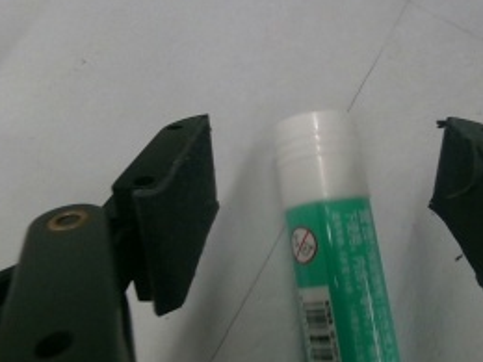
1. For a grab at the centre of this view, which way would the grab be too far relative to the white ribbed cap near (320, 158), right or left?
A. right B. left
B.
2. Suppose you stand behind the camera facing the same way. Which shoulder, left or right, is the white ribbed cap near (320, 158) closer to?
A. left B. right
B.
